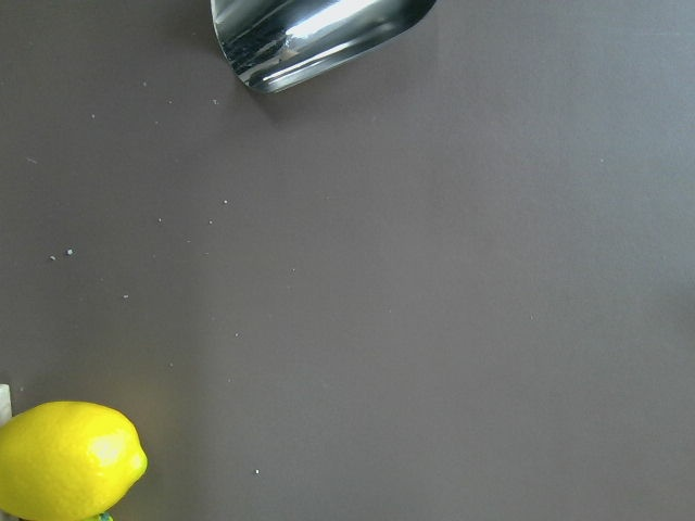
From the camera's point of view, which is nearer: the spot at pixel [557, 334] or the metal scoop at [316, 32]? The metal scoop at [316, 32].
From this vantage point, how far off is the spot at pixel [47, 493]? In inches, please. 10.5 inches.
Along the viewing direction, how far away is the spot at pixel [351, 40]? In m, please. 0.300 meters.
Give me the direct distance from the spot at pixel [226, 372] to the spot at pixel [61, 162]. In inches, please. 6.7 inches.
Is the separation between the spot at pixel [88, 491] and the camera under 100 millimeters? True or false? False.
